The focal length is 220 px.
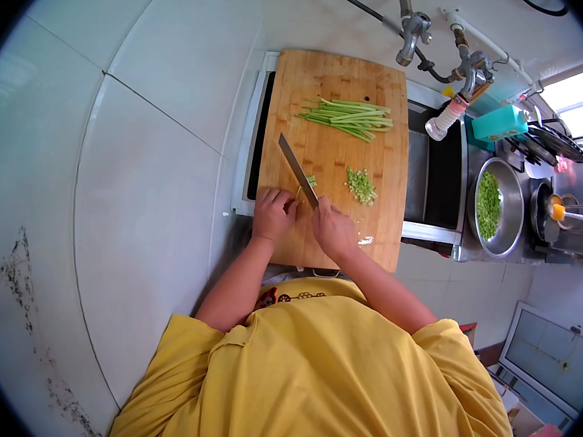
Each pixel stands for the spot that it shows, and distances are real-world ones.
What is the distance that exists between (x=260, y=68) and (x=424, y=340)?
0.694 meters

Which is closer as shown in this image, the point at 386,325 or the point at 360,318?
the point at 386,325

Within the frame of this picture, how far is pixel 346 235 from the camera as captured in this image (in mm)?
384

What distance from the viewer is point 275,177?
49.8 centimetres

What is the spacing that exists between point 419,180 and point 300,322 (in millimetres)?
684

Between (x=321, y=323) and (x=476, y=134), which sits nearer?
(x=321, y=323)

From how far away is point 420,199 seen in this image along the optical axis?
71.7 cm

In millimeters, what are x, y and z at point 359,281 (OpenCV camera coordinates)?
(115, 107, 358)

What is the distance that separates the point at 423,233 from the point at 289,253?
37.0 centimetres

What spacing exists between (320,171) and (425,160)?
0.491 m

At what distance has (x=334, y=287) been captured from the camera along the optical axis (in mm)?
408

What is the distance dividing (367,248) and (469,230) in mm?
370

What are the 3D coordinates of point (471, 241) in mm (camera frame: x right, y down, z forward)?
(561, 74, 532)

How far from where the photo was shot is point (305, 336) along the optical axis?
0.262 m

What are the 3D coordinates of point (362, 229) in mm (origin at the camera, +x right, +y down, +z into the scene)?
(169, 25, 512)

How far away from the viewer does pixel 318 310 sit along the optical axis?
0.316m

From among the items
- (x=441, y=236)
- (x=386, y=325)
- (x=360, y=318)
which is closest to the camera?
(x=386, y=325)

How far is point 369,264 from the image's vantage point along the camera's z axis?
0.362 meters

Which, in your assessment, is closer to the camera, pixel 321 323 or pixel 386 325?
pixel 386 325

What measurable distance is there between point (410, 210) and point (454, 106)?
20.08 inches

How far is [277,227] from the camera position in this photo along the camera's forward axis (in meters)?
0.435

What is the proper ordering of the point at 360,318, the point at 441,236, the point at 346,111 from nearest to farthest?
the point at 360,318
the point at 346,111
the point at 441,236

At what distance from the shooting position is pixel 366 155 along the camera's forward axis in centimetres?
49.9
